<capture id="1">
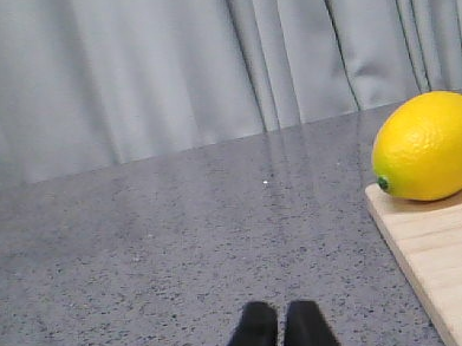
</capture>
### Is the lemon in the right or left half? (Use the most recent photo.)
right

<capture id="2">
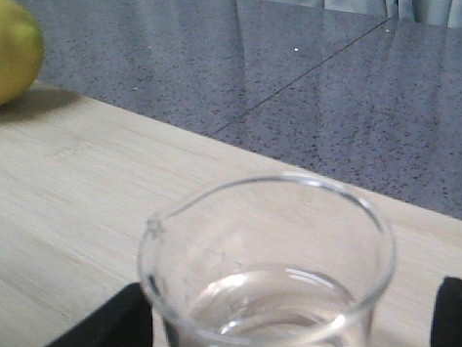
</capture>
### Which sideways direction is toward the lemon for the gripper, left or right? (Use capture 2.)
left

